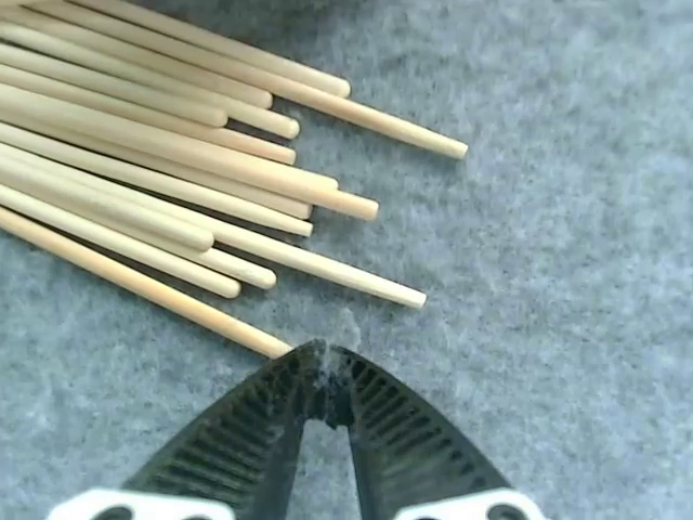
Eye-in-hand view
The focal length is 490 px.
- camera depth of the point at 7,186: 14.5 cm
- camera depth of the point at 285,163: 14.3 cm
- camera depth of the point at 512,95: 14.5 cm
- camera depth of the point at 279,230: 14.2 cm
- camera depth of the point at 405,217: 14.1 cm
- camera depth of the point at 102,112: 14.7 cm
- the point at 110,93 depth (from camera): 14.7 cm
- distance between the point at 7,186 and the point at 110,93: 4.1 cm
